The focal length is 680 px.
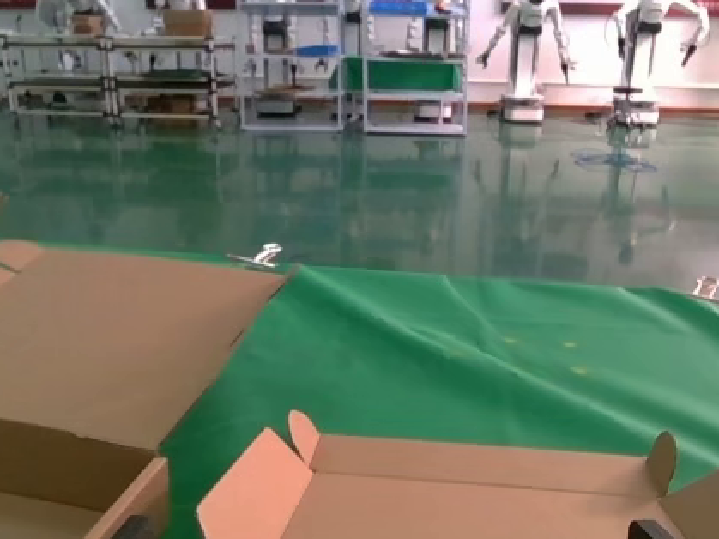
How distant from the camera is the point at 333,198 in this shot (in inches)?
142.58

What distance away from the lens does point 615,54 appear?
17.283 ft

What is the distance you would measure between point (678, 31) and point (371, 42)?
7.935 feet

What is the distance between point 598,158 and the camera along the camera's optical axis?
4.464m

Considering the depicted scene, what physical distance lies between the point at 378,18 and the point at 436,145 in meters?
1.128

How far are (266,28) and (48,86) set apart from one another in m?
1.946

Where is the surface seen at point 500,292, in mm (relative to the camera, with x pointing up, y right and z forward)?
(-27, 167, 795)

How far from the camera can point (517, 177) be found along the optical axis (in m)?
4.107

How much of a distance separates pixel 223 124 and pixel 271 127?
508 mm

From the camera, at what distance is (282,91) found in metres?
5.491

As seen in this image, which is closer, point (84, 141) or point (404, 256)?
point (404, 256)

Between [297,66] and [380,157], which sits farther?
[297,66]

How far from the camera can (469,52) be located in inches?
213.52

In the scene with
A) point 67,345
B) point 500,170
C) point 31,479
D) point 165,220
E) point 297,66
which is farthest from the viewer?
point 297,66

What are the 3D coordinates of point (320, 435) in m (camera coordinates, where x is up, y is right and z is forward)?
(-0.125, -0.030, 0.510)

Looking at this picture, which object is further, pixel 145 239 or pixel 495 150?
pixel 495 150

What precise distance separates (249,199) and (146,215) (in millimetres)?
550

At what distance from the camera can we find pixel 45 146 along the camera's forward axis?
4727 millimetres

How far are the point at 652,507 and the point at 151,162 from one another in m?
4.286

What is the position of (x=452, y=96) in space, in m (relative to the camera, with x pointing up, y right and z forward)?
(1.287, 0.691, 4.986)

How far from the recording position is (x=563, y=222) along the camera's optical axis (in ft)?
10.900

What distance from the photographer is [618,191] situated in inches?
151.66

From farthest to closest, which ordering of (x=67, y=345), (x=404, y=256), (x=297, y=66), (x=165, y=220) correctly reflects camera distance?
(x=297, y=66), (x=165, y=220), (x=404, y=256), (x=67, y=345)
